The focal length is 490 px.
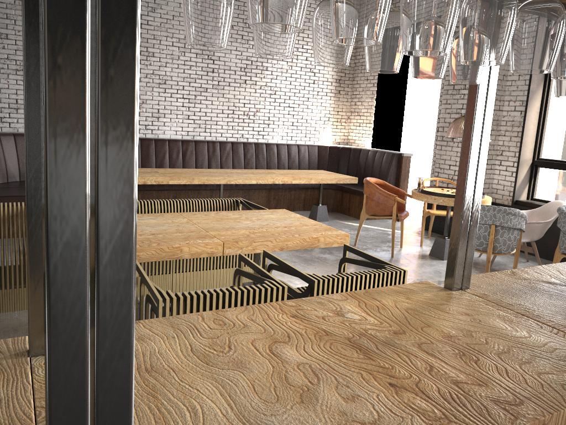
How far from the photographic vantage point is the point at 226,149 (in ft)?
27.3

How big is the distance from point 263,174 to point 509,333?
6.08 m

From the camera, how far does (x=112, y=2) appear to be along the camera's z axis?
1.42ft

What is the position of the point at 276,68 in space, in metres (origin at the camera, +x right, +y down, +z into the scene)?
(-0.12, -2.47, 9.03)

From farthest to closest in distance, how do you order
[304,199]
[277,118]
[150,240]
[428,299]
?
[277,118]
[304,199]
[150,240]
[428,299]

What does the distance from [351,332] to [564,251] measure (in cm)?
429

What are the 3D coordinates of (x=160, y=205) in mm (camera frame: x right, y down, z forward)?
(-1170, 30, 4684)

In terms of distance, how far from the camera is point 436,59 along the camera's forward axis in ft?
3.91

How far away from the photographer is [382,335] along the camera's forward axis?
3.99 feet

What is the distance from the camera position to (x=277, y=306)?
4.47 feet

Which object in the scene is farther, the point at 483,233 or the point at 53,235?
the point at 483,233

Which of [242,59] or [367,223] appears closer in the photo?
[367,223]

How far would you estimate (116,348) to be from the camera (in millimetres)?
489

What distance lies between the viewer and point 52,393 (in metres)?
0.47

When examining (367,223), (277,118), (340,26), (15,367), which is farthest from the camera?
(277,118)

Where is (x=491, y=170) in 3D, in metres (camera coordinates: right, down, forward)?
(2.97, -0.46, 6.99)

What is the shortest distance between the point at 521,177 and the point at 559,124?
2.74ft

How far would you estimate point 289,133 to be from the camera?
9.40 m

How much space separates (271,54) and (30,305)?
718 millimetres

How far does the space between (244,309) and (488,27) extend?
0.89 meters

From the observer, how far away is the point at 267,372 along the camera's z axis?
1.00m

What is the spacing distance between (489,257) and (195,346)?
4061mm

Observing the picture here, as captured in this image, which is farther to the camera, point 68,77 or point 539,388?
point 539,388
